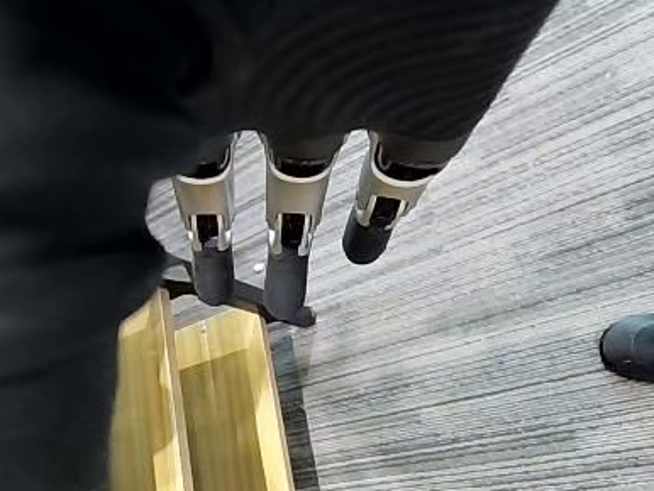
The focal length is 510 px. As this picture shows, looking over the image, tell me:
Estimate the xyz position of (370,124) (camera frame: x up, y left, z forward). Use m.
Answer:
(0.019, -0.006, 0.087)

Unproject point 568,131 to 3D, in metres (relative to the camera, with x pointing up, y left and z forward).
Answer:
(0.118, -0.256, 0.629)

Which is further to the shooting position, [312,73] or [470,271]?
[470,271]

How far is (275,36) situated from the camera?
65mm

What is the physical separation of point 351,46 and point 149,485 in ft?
1.474

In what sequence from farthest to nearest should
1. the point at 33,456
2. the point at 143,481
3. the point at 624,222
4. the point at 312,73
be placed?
the point at 624,222 → the point at 143,481 → the point at 312,73 → the point at 33,456

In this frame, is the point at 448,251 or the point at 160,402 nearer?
the point at 160,402

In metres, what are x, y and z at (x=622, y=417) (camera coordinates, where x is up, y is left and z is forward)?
(-0.170, -0.286, 0.527)

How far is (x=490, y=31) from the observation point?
0.232ft

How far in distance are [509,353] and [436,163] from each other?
0.518 meters

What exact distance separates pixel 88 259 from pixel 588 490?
1.965 feet

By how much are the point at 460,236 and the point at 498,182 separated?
0.238 feet

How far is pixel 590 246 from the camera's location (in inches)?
23.05

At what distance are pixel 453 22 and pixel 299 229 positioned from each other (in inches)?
3.70

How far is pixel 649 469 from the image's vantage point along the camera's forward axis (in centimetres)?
50.5

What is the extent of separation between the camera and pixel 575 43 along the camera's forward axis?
0.654 m

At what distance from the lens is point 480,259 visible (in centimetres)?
63.2

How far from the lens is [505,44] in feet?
0.246

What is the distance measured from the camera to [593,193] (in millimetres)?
599

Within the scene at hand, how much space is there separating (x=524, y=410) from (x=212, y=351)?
365 millimetres

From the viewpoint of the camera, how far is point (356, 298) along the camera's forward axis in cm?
69.3

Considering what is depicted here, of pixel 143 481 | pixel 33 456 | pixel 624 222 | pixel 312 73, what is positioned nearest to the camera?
pixel 33 456

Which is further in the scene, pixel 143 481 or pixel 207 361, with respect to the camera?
pixel 207 361
